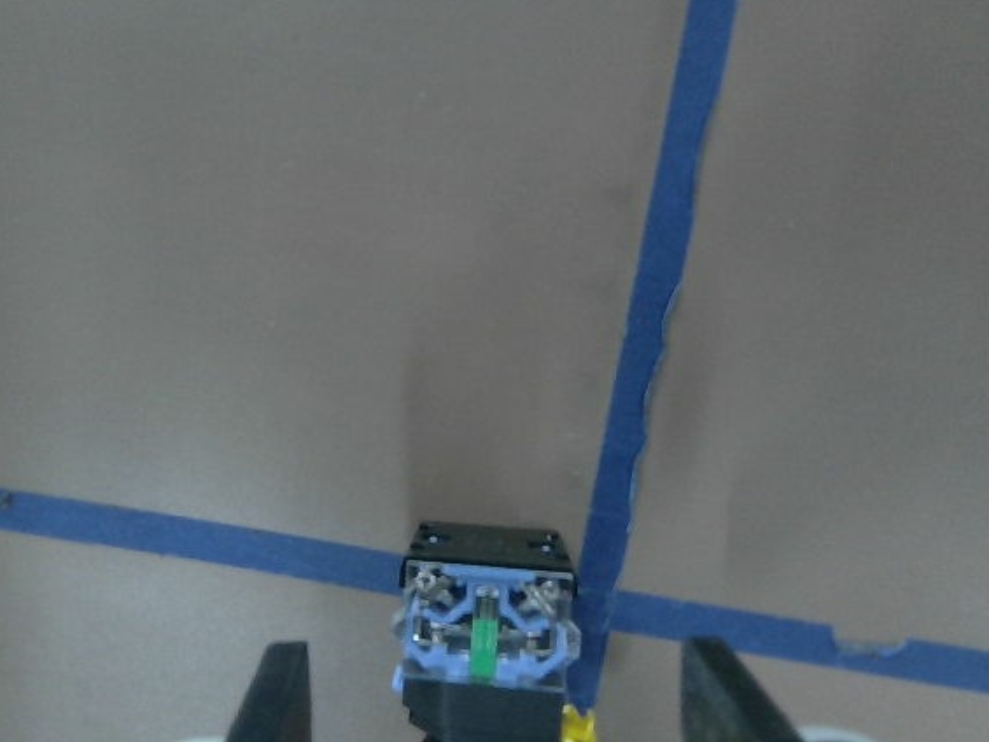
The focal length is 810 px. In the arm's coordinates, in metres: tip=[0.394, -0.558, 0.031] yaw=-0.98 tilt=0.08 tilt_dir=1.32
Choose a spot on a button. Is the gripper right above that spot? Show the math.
Button: at (485, 636)
Going straight down, the gripper lands at: (493, 675)
Offset right in the picture ≈ -0.001 m
Offset up in the picture ≈ 0.008 m
Picture right, in the arm's axes = (cos(yaw), sin(yaw)) = (cos(-0.98), sin(-0.98)) = (0.557, -0.830)
Picture up, in the arm's axes = (-sin(yaw), cos(yaw)) = (0.830, 0.557)
Move = offset right * picture right + offset up * picture up = -0.001 * (0.557, -0.830) + 0.008 * (0.830, 0.557) = (0.006, 0.005) m
New position = tip + move = (0.394, -0.558) + (0.006, 0.005) = (0.400, -0.553) m
Distance to move = sqrt(0.006^2 + 0.005^2) = 0.008 m
Lined up (within 0.02 m)? 0.008 < 0.02, so yes
